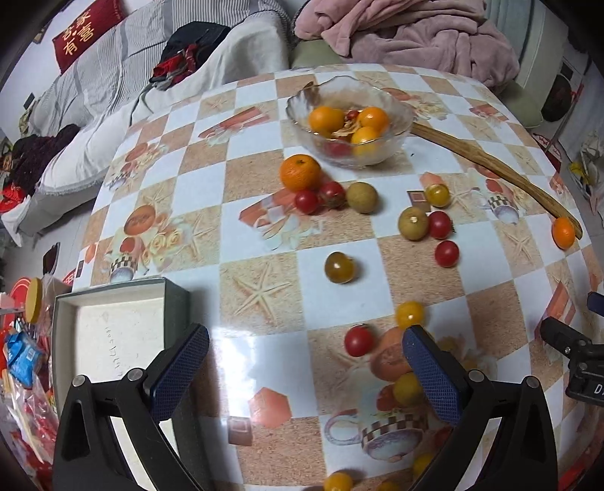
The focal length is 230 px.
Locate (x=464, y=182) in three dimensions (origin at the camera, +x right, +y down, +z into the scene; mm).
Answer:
(174, -81, 199)

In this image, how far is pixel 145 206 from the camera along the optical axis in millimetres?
233

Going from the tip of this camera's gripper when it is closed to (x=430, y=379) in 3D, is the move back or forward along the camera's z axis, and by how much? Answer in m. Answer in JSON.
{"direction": "back", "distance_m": 0.059}

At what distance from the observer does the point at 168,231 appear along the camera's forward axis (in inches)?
8.36

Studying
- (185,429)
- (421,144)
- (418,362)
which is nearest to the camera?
(418,362)

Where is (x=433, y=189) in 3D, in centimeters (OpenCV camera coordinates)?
(11.6, -6.2, 17.9)

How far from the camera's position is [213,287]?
0.599 ft

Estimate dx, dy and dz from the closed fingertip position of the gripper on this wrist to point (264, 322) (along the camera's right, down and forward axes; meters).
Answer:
(-0.029, 0.013, 0.037)

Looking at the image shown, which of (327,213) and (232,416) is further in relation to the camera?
(327,213)

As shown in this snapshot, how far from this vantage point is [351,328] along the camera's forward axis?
15.9 cm

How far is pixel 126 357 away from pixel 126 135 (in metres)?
0.43

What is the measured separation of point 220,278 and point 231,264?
0.01 m

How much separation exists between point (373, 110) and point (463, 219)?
14.4 centimetres

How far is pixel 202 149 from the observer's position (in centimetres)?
25.8

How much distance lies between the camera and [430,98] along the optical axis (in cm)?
26.6

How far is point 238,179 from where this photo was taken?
0.23 meters

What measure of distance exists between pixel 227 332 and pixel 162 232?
132 millimetres

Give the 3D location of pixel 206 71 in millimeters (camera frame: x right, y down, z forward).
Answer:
(-306, -582, 507)

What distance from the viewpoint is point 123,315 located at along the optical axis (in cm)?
17.4

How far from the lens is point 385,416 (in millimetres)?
130

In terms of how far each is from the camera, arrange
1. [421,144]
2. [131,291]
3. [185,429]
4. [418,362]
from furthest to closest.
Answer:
1. [421,144]
2. [131,291]
3. [185,429]
4. [418,362]

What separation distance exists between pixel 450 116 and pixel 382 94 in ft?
0.46

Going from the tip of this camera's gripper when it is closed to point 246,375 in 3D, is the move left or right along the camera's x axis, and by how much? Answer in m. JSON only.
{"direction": "left", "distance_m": 0.042}

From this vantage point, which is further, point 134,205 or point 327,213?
point 134,205

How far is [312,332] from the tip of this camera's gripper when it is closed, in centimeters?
3.6

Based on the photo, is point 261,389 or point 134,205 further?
point 134,205

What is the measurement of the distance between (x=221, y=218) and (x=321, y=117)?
146 millimetres
